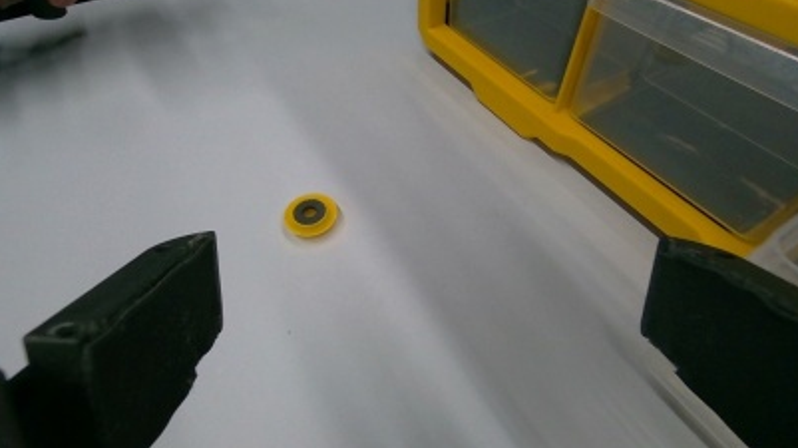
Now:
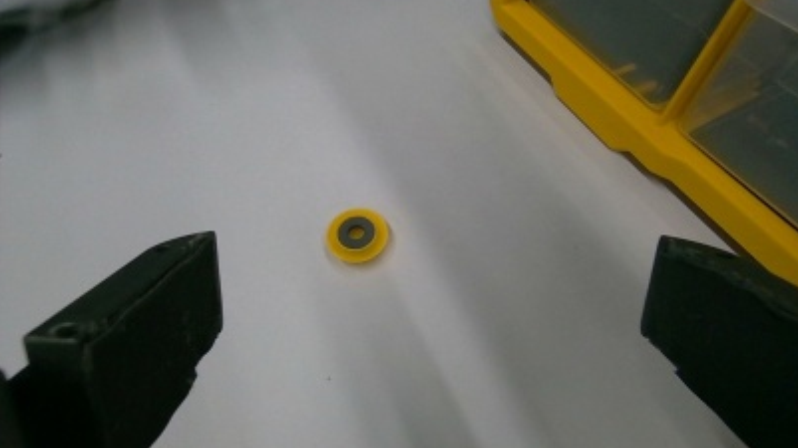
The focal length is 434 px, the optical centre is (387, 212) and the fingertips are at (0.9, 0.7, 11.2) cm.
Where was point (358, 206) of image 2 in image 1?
[311, 191]
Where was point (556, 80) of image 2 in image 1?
[475, 86]
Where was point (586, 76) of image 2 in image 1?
[498, 80]
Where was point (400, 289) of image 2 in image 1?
[351, 259]
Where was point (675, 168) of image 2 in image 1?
[571, 145]
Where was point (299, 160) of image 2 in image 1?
[258, 158]
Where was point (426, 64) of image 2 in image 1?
[367, 79]
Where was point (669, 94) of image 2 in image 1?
[558, 87]
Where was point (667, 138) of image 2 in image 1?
[563, 122]
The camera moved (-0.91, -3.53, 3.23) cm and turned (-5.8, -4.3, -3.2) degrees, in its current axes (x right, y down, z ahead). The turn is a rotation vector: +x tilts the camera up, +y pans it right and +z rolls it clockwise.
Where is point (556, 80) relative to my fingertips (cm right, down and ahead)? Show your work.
Same point in image 1: (475, 86)
Lens distortion: small
With the camera's turn undone = (475, 86) rotated by (5.8, 4.3, 3.2) degrees = (522, 40)
Disparity in y = 40 − 80 = -40 px
Pixels from centre = 40 − 212 = -172 px
Depth = (focal length × move down − pixels from centre × move ahead) / disparity = (434 × (-3.53) − (-172) × 3.23) / (-40) = (-1532.02 − (-555.56)) / (-40) = -976.46 / (-40) = 24.4 cm
Right of the camera = (x − centre x) × depth / focal length = (556 − 387) × 24.4 / 434 = 9.5 cm
Down from the camera = (y − centre y) × depth / focal length = (80 − 212) × 24.4 / 434 = -7.4 cm
Offset = (right, down, depth) − fingertips = (9.5, -7.4, 24.4) − (0.9, 0.7, 11.2) = (8.6, -8.1, 13.2) cm
Between the fingers? no
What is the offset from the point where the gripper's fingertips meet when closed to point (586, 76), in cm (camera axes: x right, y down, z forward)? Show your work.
Same point in image 1: (498, 80)
Lens distortion: small
With the camera's turn undone = (498, 80) rotated by (5.8, 4.3, 3.2) degrees = (547, 34)
Disparity in y = 34 − 76 = -42 px
Pixels from centre = 34 − 212 = -178 px
Depth = (focal length × move down − pixels from centre × move ahead) / disparity = (434 × (-3.53) − (-178) × 3.23) / (-42) = (-1532.02 − (-574.94)) / (-42) = -957.08 / (-42) = 22.8 cm
Right of the camera = (x − centre x) × depth / focal length = (586 − 387) × 22.8 / 434 = 10.5 cm
Down from the camera = (y − centre y) × depth / focal length = (76 − 212) × 22.8 / 434 = -7.1 cm
Offset = (right, down, depth) − fingertips = (10.5, -7.1, 22.8) − (0.9, 0.7, 11.2) = (9.6, -7.8, 11.6) cm
Between the fingers? no
